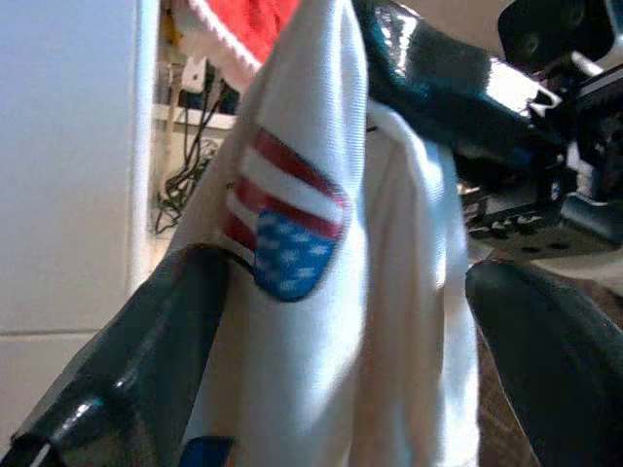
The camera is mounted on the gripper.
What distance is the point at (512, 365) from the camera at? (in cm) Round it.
Depth: 8 cm.
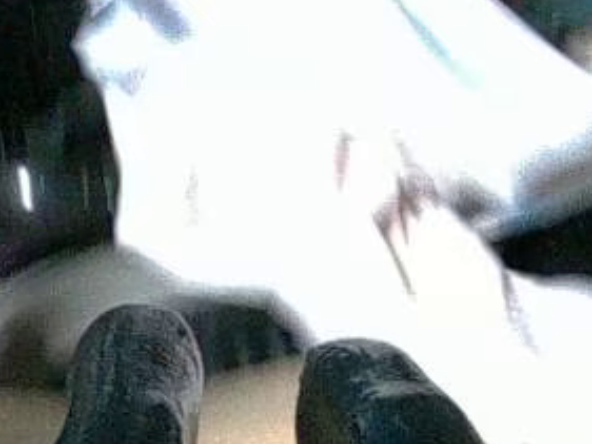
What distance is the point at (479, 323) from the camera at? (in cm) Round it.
Depth: 31 cm.
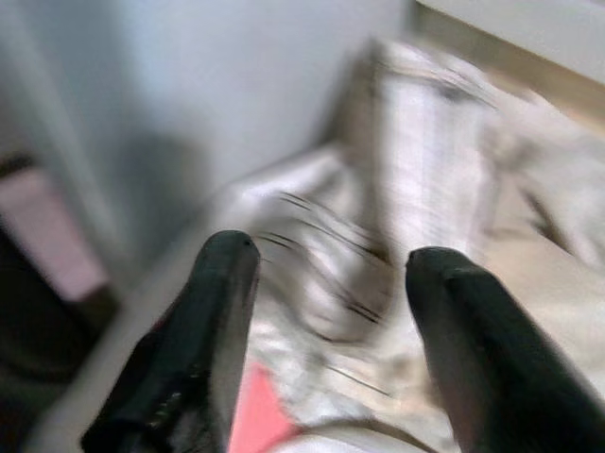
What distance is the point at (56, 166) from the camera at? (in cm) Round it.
Depth: 16 cm.
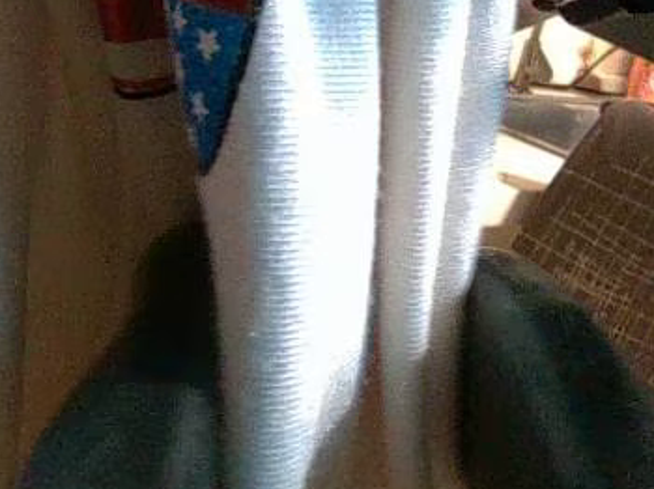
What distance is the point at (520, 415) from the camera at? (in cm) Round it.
Depth: 7 cm.
